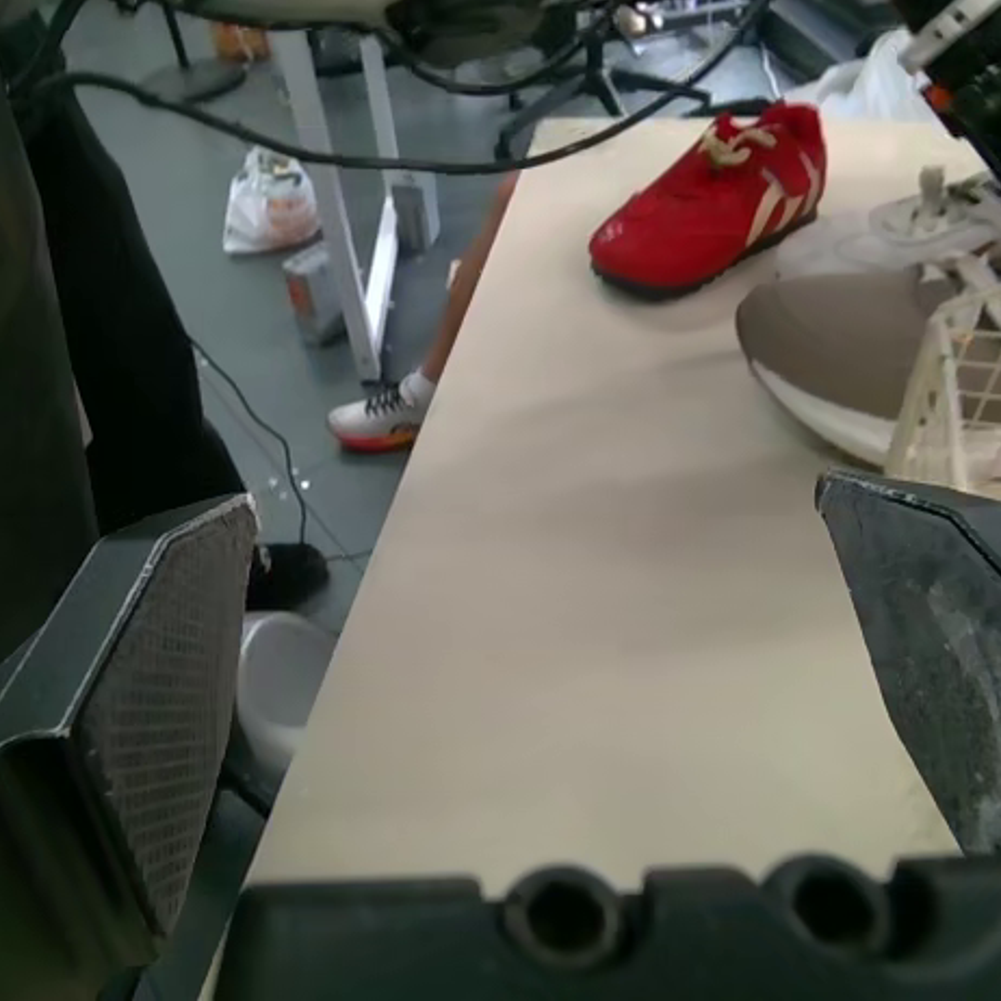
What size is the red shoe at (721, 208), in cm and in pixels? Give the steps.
Actual size: about 14.7 cm
Edge pixels: (633, 291), (817, 120)
Apparent size = sqrt((817 - 633)^2 + (291 - 120)^2) = 251 px
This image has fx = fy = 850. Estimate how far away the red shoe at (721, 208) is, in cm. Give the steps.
Depth = focal length * actual size / apparent size = 850 * 14.7 / 251 = 49.8 cm
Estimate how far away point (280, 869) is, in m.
0.273
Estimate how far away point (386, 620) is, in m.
0.339
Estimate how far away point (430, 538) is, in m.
0.368
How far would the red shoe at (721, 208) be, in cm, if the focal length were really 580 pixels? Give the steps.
Depth = focal length * actual size / apparent size = 580 * 14.7 / 251 = 34.0 cm
